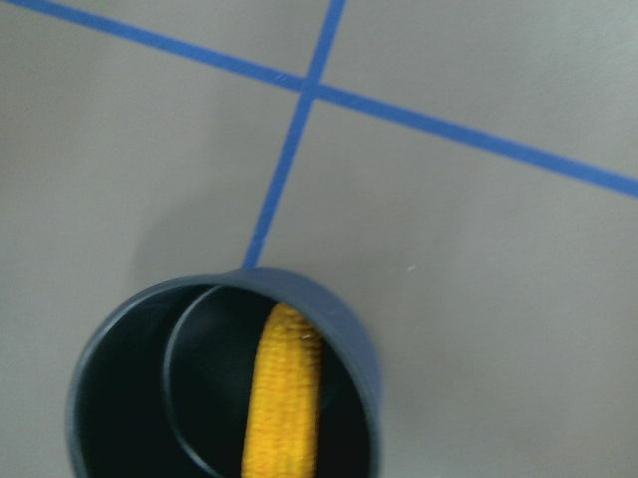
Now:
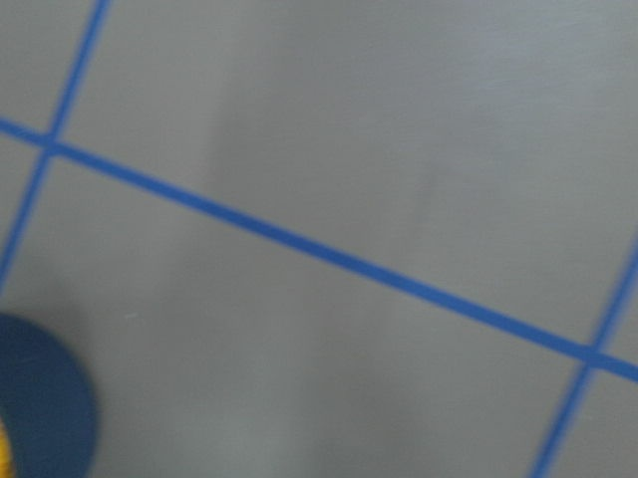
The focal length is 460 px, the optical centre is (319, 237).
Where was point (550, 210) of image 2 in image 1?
out of view
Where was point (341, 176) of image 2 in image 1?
out of view
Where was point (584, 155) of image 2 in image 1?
out of view
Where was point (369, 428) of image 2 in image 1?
out of view
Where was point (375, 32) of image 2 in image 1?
out of view
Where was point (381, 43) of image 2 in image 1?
out of view
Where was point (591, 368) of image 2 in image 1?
out of view
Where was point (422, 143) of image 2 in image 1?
out of view
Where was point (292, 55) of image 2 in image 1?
out of view
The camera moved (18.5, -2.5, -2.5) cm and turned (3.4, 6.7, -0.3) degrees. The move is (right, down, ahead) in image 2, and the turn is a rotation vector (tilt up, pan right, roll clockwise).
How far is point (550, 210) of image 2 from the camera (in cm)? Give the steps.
In image 1: out of view, so can't triangulate
Depth: about 29.9 cm
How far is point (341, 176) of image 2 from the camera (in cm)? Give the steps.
In image 1: out of view, so can't triangulate
Depth: about 31.0 cm
